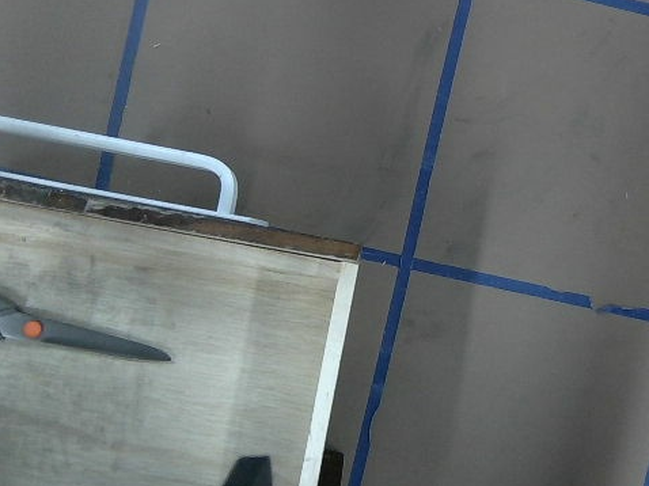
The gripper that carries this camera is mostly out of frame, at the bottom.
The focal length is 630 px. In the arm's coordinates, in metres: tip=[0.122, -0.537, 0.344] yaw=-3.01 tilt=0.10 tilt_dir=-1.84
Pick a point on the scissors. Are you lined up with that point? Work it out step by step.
Scissors: pixel (0, 321)
Spot straight below the gripper: (412, 307)
Gap right in the picture ≈ -0.250 m
Gap up in the picture ≈ 0.010 m (as if seen from straight overhead; perspective puts the point's pixel below the landing spot)
Picture right, in the arm's axes = (cos(yaw), sin(yaw)) = (cos(-3.01), sin(-3.01)) = (-0.991, -0.131)
Picture up, in the arm's axes = (-sin(yaw), cos(yaw)) = (0.131, -0.991)
Move = gap right × picture right + gap up × picture up = -0.250 × (-0.991, -0.131) + 0.010 × (0.131, -0.991) = (0.249, 0.023) m
Target = tip + move = (0.122, -0.537) + (0.249, 0.023) = (0.371, -0.514) m
Distance to move = √(0.249² + 0.023²) = 0.250 m
Lined up (within 0.02 m)? 0.250 ≥ 0.02, so no
